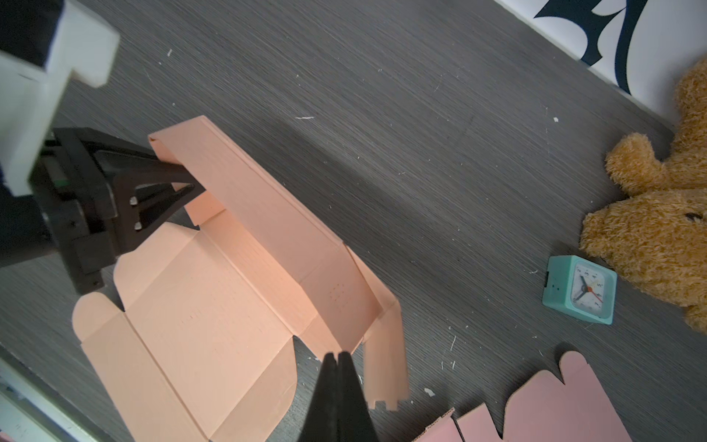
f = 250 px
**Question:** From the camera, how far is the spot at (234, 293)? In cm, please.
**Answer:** About 23 cm.

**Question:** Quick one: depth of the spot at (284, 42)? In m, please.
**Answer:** About 0.33 m.

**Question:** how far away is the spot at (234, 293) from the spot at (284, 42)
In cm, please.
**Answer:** About 31 cm.

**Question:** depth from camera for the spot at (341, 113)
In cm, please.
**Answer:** About 32 cm.

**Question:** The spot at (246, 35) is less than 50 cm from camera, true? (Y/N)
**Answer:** Y.

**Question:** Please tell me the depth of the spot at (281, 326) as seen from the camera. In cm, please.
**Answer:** About 23 cm.

